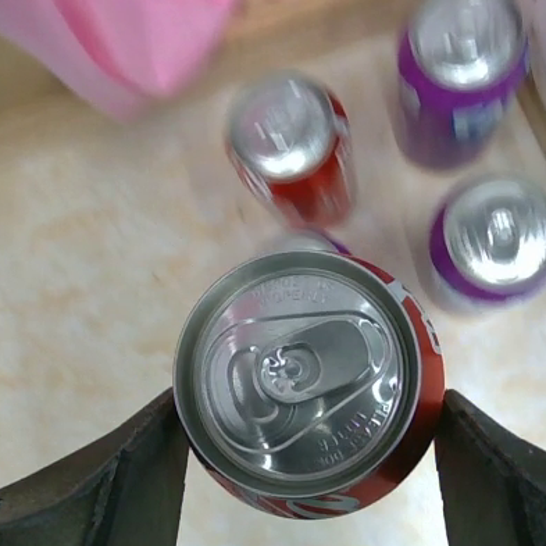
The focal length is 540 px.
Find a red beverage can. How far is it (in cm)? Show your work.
Location: (309, 361)
Opposite edges: (175, 385), (443, 385)
Span in the image = 443 - 175 = 268 px
Actual span: about 6.3 cm
Depth = focal length * actual span / span in the image = 540 * 6.3 / 268 = 12.7 cm
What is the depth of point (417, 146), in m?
0.335
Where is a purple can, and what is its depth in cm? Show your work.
Location: (463, 63)
Opposite edges: (399, 84), (520, 84)
Span in the image = 520 - 399 = 121 px
Actual span: about 6.0 cm
Depth = focal length * actual span / span in the image = 540 * 6.0 / 121 = 26.8 cm
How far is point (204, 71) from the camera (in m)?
0.363
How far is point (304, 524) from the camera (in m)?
0.372
